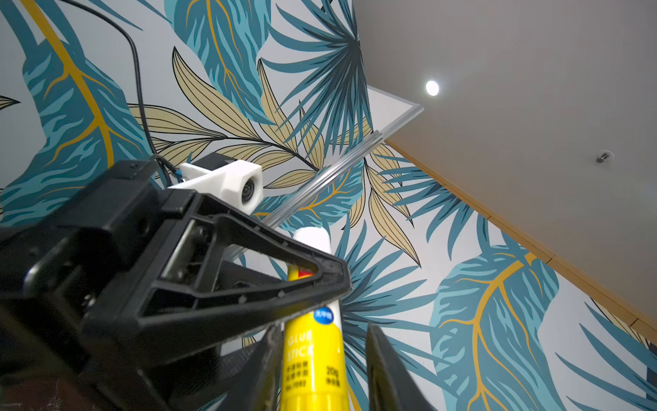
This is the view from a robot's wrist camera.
For this image, is the camera closer to point (422,240) or not, when compared with point (296,376)?
nope
closest to cam between point (340,132) and point (260,76)? Answer in a sentence.
Point (260,76) is closer to the camera.
3 centimetres: is point (128,325) farther than that from the camera?
yep
Of the two, point (383,306) and point (354,113), which one is farther back? Answer in a sentence.
That would be point (354,113).
Not the pixel distance, the real one: how far is point (128,325) from point (296,376)? Roughly is fine. Tell me briefly.
Straight line: 5 centimetres.
If you measured straight from point (383,306) to point (354,113) with a ruler, what would you get? Roughly is fine. Answer in a sentence.
The distance is about 50 centimetres.
